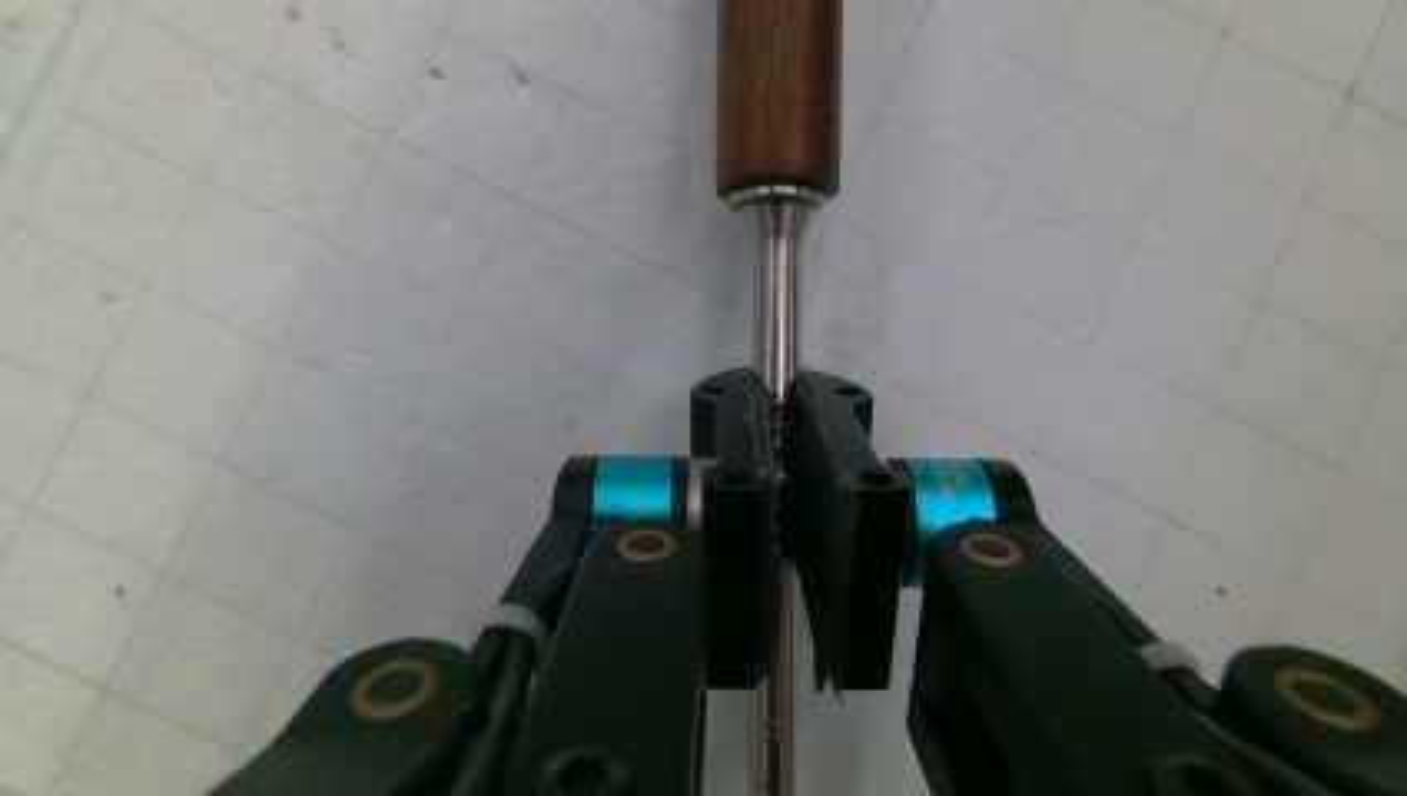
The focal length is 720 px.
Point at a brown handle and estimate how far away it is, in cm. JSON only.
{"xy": [778, 34], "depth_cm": 8.5}
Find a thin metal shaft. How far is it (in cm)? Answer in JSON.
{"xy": [774, 207], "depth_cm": 9.0}
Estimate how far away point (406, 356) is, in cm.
11.7
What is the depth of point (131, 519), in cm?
11.5
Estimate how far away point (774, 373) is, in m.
0.10
